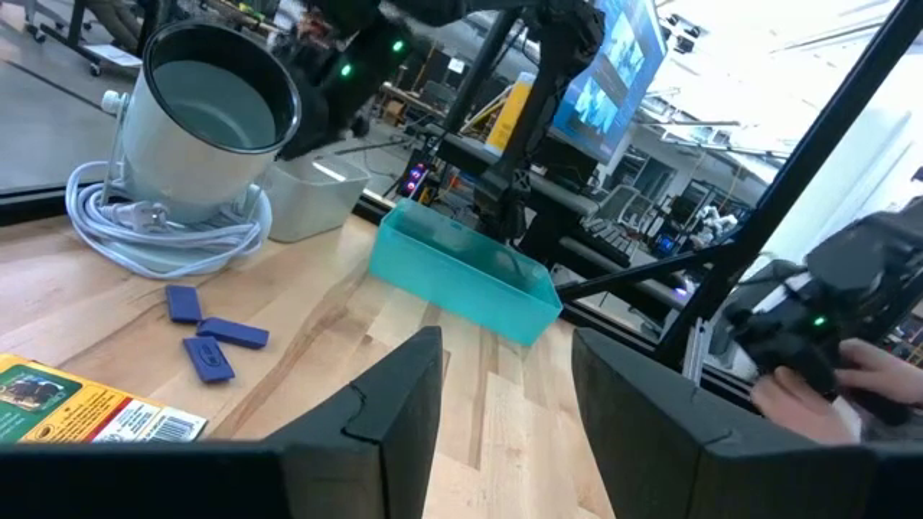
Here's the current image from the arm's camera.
Counting everything to the gripper's left as seen by the camera, is the small blue block at pixel <238, 333> one of the things counted? Yes.
If air were blown at the small blue-purple block at pixel <183, 309> from the photo's middle outward, which way would the small blue-purple block at pixel <183, 309> be pushed, left or right? Left.
